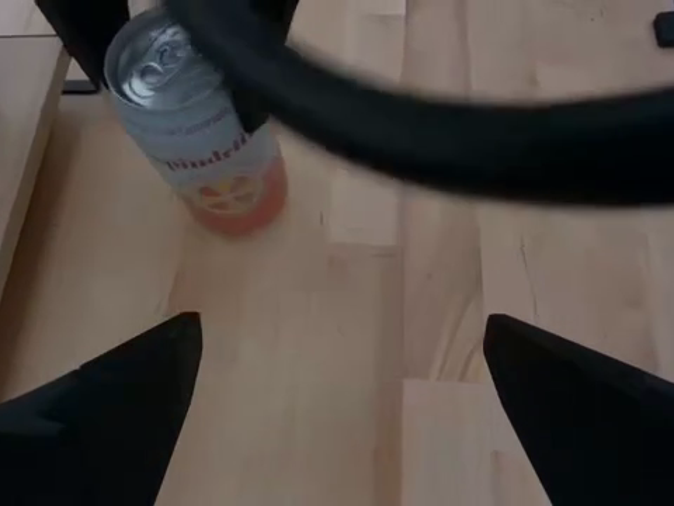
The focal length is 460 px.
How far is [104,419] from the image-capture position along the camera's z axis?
2.44 inches

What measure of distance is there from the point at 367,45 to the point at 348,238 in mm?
153

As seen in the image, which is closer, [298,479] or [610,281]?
[298,479]

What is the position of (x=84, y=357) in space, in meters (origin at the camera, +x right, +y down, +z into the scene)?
(-0.147, 0.061, 0.253)

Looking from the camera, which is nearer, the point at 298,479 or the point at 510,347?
the point at 510,347

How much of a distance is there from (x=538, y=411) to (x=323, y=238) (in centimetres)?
20.2

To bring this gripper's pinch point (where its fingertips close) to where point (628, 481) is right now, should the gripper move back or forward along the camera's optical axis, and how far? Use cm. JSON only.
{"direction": "back", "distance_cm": 4.1}

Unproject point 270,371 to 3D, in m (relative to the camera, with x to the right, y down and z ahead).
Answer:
(-0.038, 0.067, 0.252)

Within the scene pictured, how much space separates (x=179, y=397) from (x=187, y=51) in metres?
0.143

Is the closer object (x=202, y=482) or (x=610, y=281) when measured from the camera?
(x=202, y=482)

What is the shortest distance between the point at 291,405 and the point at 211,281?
0.087 meters

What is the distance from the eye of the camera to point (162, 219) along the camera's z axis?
0.284 meters

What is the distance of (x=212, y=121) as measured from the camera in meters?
0.179

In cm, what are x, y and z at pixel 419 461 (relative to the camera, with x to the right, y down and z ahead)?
(4.2, 10.8, 23.7)

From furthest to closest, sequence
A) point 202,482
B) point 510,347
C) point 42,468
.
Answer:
point 202,482 > point 510,347 > point 42,468

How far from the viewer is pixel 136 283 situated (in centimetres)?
26.9

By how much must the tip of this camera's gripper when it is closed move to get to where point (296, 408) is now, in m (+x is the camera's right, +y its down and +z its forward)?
(-0.025, 0.064, 0.136)

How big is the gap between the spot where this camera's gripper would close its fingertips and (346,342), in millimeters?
152

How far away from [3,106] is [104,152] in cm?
6.2

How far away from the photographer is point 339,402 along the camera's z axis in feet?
0.811

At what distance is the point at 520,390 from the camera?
95 mm

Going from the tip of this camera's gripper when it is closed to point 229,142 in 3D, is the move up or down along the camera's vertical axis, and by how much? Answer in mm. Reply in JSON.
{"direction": "up", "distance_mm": 67}

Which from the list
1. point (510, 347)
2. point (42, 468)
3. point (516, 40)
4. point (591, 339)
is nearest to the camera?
point (42, 468)

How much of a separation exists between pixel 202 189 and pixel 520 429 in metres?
0.170

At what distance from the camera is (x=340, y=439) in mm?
241

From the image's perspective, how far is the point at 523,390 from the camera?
9.4 centimetres

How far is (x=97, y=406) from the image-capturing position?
0.199ft
